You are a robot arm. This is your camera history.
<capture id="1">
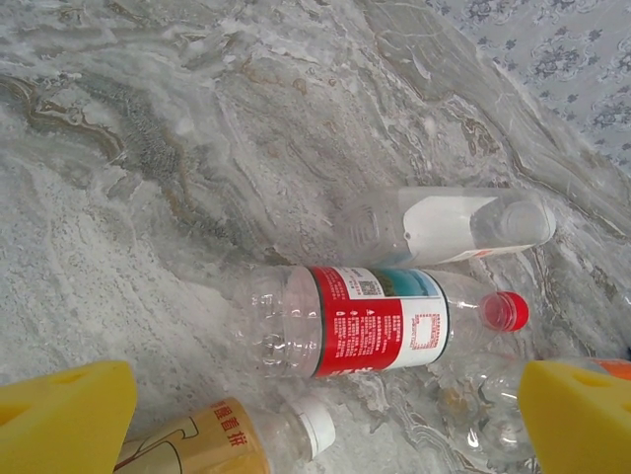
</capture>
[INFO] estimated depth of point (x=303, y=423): 8 inches
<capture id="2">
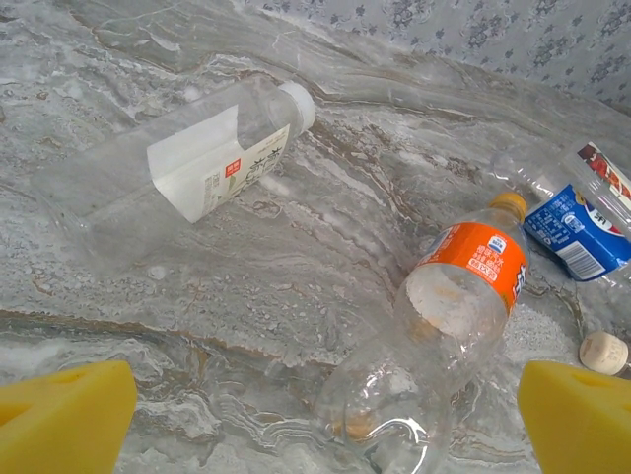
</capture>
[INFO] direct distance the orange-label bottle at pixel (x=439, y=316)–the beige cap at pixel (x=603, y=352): 7 inches
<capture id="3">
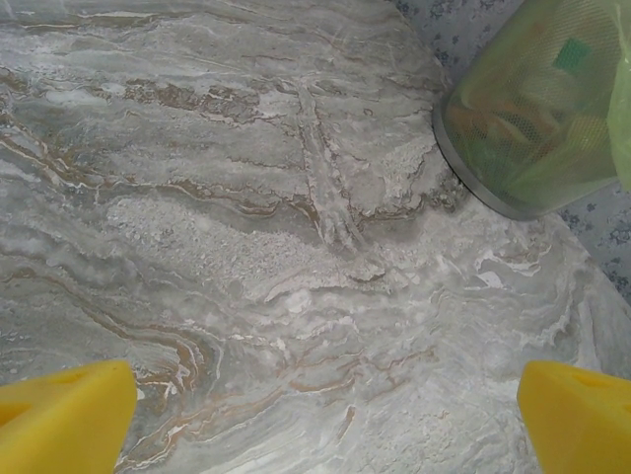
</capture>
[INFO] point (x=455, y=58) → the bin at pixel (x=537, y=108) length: 13 inches
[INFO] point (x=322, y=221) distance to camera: 14 inches
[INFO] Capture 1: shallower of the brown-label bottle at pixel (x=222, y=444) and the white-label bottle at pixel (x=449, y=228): the brown-label bottle
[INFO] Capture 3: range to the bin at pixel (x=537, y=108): 15 inches
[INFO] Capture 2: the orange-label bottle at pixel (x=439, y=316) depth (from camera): 9 inches
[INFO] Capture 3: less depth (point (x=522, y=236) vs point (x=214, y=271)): point (x=214, y=271)
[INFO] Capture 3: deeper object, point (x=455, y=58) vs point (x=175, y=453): point (x=455, y=58)
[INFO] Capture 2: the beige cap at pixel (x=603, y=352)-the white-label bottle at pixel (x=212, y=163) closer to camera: the white-label bottle
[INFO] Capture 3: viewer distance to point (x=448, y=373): 13 inches
